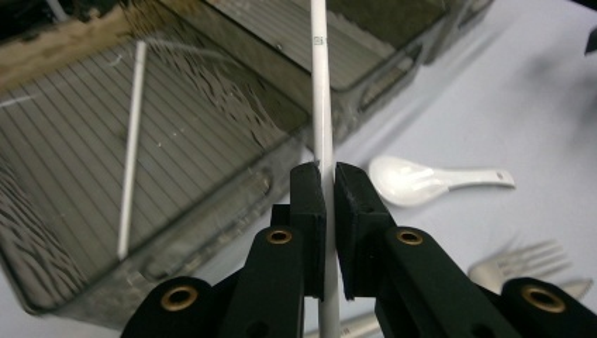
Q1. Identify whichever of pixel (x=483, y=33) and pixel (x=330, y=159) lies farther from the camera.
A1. pixel (x=483, y=33)

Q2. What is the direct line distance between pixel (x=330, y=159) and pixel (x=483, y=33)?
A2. 381 millimeters

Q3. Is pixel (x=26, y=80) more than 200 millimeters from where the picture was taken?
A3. yes

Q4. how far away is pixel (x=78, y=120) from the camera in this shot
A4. 258 millimeters

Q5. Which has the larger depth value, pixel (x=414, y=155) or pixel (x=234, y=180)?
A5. pixel (x=414, y=155)

